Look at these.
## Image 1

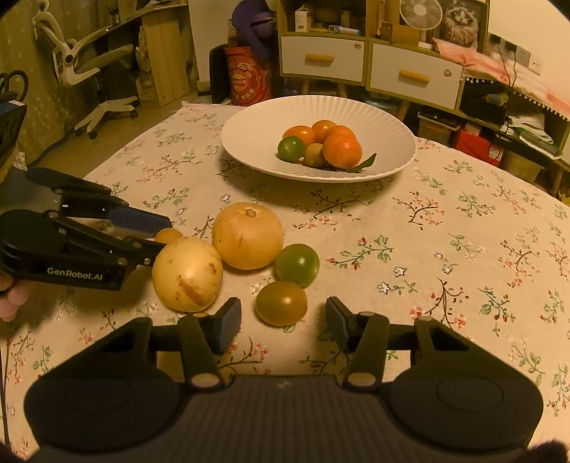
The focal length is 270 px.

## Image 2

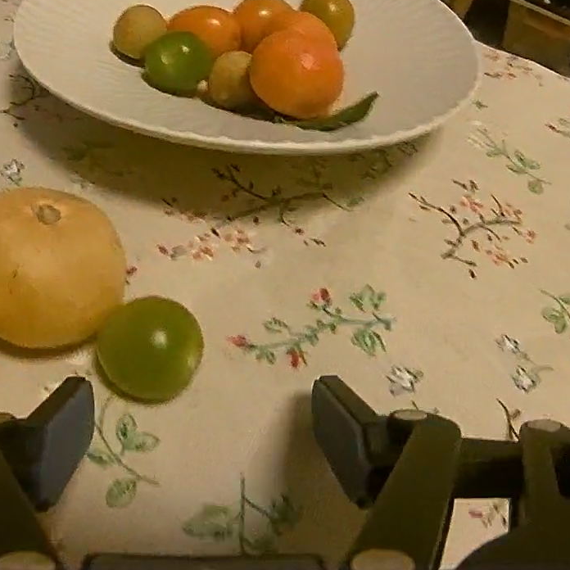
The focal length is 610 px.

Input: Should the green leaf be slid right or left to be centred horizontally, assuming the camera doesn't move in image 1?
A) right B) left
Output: B
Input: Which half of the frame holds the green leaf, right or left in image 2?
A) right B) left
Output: B
